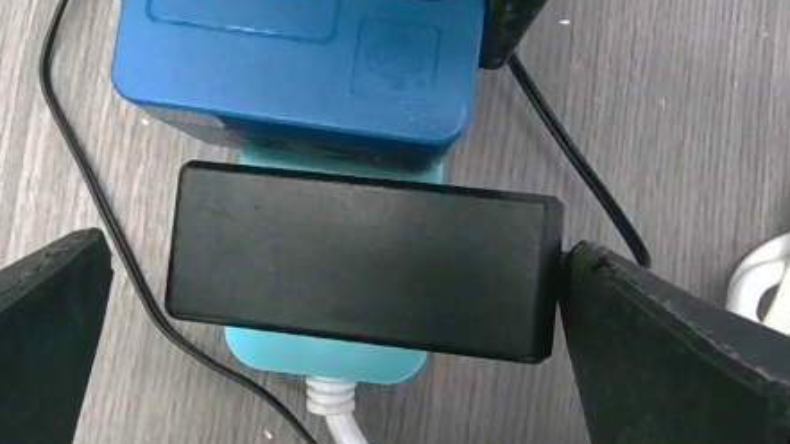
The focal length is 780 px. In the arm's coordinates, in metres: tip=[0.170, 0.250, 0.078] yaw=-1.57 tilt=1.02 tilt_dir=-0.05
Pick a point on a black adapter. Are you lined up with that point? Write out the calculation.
Black adapter: pixel (335, 256)
Going straight down, the gripper lands at: (329, 257)
Offset right in the picture ≈ 0.001 m
Offset up in the picture ≈ 0.000 m
Picture right, in the arm's axes = (cos(yaw), sin(yaw)) = (cos(-1.57), sin(-1.57)) = (0.001, -1.000)
Picture up, in the arm's axes = (-sin(yaw), cos(yaw)) = (1.000, 0.001)
Move = offset right × picture right + offset up × picture up = 0.001 × (0.001, -1.000) + 0.000 × (1.000, 0.001) = (0.000, -0.001) m
Goal = tip + move = (0.170, 0.250) + (0.000, -0.001) = (0.170, 0.249) m
Length of the move = √(0.000² + (-0.001)²) = 0.001 m
Lined up (within 0.02 m)? 0.001 < 0.02, so yes
